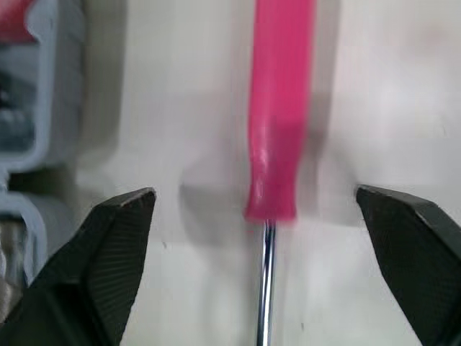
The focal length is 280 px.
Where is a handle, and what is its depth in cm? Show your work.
Pixel: (277, 130)
Edge pixels: (249, 108), (306, 112)
Apparent span = √((306 − 249)² + (112 − 108)²) = 57 px
True span ≈ 1.9 cm
Depth = focal length × true span / apparent span = 280 × 1.9 / 57 = 9.3 cm
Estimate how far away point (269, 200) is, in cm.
9.3
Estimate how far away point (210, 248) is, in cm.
10.9
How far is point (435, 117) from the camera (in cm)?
9.7
